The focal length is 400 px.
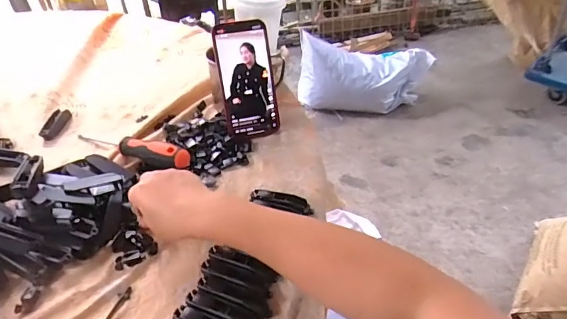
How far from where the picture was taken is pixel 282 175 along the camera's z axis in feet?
1.682

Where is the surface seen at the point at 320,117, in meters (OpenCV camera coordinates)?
(0.152, -0.174, 1.645)

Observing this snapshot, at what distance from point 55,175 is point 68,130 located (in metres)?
0.140

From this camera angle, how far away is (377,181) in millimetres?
1415

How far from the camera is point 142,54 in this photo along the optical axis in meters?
0.758

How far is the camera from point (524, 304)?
41.18 inches

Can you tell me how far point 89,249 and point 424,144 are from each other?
1.252 metres

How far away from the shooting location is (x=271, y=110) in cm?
56.2

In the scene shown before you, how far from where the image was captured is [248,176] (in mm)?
513

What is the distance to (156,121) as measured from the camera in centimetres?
58.4

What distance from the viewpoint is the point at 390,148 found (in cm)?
149.2

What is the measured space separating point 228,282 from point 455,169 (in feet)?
3.993

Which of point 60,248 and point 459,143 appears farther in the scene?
point 459,143

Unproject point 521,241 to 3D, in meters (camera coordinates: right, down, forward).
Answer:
(0.748, 0.258, 1.251)

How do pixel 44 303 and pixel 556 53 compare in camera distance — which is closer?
pixel 44 303

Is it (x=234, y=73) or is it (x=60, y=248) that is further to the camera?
(x=234, y=73)

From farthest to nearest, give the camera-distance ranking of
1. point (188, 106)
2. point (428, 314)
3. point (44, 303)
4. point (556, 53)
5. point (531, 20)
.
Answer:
1. point (531, 20)
2. point (556, 53)
3. point (188, 106)
4. point (44, 303)
5. point (428, 314)

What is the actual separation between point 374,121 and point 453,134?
32.3 centimetres

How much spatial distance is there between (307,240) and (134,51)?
1.949 feet

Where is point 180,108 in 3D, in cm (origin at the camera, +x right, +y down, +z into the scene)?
(-15.8, -7.8, 60.8)

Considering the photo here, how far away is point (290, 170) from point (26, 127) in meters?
0.397

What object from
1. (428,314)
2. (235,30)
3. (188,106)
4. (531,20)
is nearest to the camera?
(428,314)

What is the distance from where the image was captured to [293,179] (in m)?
0.507
